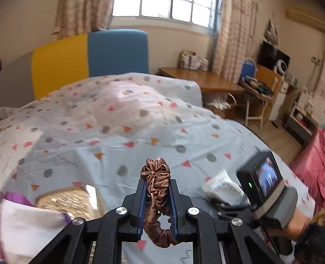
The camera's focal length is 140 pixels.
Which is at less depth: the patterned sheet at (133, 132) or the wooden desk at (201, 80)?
the patterned sheet

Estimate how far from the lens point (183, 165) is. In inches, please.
14.4in

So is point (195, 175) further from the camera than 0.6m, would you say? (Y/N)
N

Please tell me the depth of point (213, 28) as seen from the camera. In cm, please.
118.9cm

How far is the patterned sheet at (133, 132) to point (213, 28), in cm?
151.1cm

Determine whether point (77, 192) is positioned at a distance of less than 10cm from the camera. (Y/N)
N

